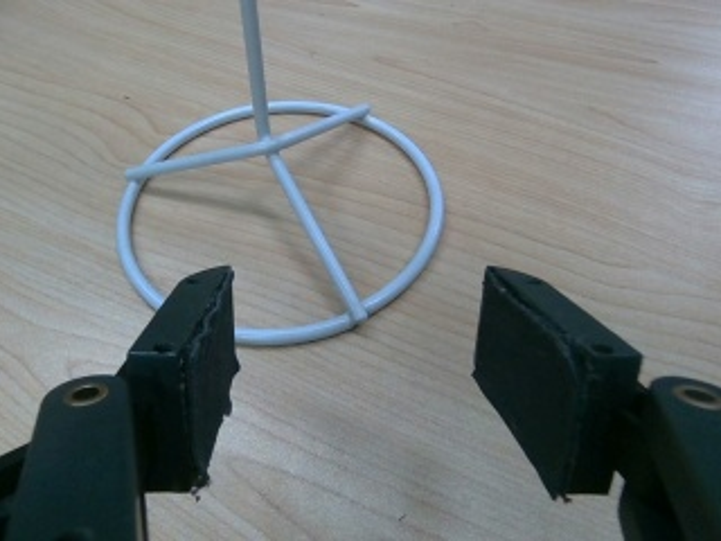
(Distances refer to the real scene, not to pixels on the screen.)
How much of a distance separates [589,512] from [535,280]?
0.084 m

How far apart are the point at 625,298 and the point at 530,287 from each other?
0.111 meters

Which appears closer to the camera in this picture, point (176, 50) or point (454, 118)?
point (454, 118)

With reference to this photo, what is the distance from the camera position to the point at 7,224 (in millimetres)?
198

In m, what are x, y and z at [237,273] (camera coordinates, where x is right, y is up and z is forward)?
(-0.048, -0.001, 0.186)

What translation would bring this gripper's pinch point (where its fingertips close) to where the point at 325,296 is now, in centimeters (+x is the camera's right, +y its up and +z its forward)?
(-1.1, -0.3, 6.8)

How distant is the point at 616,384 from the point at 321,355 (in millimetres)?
107

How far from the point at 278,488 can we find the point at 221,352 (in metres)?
0.072

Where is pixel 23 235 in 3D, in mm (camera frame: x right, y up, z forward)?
(-143, 15, 194)

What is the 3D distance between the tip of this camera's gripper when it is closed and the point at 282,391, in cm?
6.1

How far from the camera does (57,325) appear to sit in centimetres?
16.9

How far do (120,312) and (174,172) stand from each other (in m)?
0.075

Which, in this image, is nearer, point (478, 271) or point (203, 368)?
point (203, 368)

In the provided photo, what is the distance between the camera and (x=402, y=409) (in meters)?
0.156

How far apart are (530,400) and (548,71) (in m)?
0.236

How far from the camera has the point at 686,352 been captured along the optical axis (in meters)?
0.172

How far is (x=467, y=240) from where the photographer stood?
19.9cm

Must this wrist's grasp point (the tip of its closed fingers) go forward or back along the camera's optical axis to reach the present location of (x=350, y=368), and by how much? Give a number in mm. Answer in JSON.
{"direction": "forward", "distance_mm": 51}

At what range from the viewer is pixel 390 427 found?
15.3cm

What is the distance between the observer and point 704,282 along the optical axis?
0.190 m

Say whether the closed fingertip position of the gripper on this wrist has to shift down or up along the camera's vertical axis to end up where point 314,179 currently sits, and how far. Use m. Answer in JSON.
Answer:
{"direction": "up", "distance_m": 0.047}

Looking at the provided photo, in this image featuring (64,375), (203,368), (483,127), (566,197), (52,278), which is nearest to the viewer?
(203,368)

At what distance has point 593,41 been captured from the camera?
0.291 m

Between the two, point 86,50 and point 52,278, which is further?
point 86,50

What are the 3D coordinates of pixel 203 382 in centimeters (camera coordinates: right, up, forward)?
(-2.5, -1.8, 7.5)

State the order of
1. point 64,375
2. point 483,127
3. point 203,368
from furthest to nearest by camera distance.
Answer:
point 483,127 → point 64,375 → point 203,368

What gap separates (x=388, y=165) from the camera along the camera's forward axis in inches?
8.80
